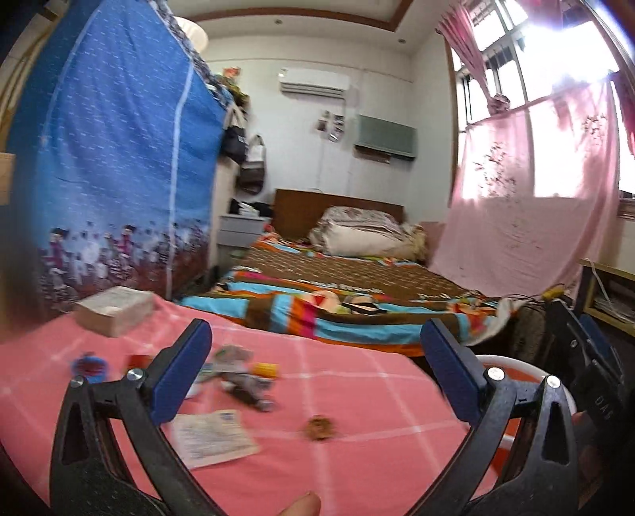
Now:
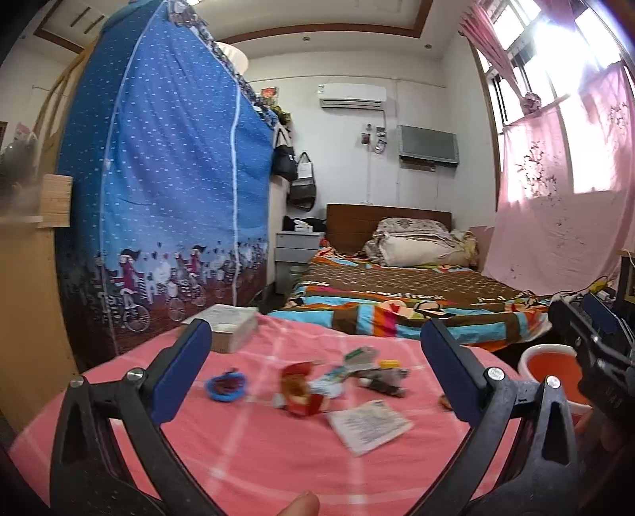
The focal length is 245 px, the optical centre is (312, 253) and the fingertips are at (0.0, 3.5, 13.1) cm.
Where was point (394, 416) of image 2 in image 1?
[236, 435]
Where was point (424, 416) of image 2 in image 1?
[279, 440]
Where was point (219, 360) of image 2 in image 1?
[95, 343]
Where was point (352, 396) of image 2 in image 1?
[208, 400]
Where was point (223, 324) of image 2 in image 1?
[110, 307]
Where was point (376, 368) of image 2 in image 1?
[240, 373]
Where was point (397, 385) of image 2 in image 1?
[257, 397]
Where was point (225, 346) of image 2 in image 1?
[108, 330]
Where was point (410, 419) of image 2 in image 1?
[259, 442]
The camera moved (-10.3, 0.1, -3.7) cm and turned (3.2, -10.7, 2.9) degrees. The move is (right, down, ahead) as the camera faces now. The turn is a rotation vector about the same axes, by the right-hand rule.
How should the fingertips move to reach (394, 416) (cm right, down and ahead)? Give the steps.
Same point in image 1: (236, 435)
Lens distortion: too large to triangulate
Depth by eye ≈ 18.7 cm
Right of the camera ≈ 7.8 cm
Down from the camera ≈ 15.7 cm
From the fingertips = (right, down, depth) - fingertips = (7.8, 15.7, 18.7) - (0.0, 3.5, 13.1) = (7.8, 12.2, 5.6) cm
If I closed now, would that point be between the fingertips? no
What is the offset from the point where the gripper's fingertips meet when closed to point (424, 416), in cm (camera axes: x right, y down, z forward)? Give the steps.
Same point in image 1: (279, 440)
Lens distortion: too large to triangulate
Depth by eye ≈ 18.9 cm
Right of the camera ≈ 11.3 cm
Down from the camera ≈ 16.6 cm
From the fingertips = (right, down, depth) - fingertips = (11.3, 16.6, 18.9) - (0.0, 3.5, 13.1) = (11.3, 13.1, 5.8) cm
If I closed now, would that point be between the fingertips? no
